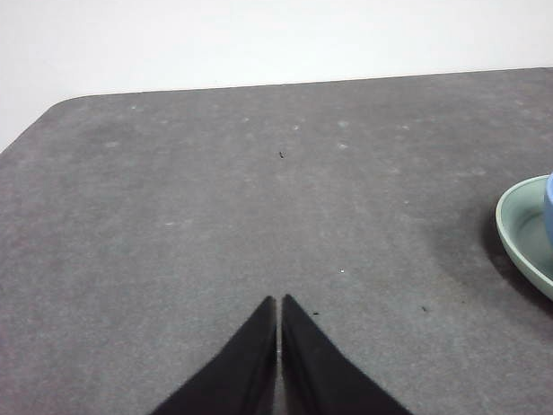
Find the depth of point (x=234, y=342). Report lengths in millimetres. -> 93 millimetres.
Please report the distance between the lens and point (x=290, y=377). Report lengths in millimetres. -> 100 millimetres.
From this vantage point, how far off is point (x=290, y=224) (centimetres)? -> 35.8 centimetres.
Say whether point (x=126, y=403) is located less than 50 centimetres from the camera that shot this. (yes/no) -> Yes.
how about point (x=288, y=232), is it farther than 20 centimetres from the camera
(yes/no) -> Yes.
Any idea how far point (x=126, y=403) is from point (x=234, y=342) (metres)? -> 0.168 metres.
